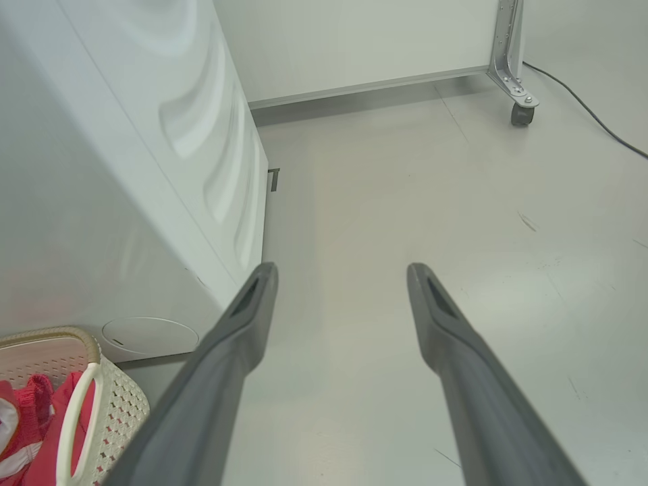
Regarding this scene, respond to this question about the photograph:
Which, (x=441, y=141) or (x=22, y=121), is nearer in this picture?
(x=22, y=121)

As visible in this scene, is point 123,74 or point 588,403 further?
point 588,403

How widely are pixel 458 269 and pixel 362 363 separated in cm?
19.3

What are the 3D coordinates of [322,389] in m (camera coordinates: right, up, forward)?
(-0.002, -0.173, 0.392)

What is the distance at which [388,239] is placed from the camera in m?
0.532

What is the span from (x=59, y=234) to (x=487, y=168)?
628 mm

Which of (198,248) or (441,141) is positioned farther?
(441,141)

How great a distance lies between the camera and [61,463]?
242mm

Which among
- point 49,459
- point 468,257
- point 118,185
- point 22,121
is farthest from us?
point 468,257

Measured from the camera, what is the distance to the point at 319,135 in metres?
0.779

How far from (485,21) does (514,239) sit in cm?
49.2

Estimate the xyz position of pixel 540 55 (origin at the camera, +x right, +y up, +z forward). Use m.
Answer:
(0.583, 0.507, 0.872)

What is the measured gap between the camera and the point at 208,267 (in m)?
0.327

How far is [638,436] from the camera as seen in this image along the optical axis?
0.307m

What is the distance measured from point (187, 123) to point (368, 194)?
357mm

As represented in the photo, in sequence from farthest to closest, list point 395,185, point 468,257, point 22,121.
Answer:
1. point 395,185
2. point 468,257
3. point 22,121

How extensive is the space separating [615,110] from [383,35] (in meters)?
0.500

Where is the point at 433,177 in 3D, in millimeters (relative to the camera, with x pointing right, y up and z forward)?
(202, 121, 617)

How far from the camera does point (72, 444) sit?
25.6 cm

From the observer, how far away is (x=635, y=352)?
0.358 metres

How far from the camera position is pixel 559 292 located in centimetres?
42.3

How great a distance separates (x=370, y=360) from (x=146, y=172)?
314 millimetres

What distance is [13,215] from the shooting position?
0.229 metres
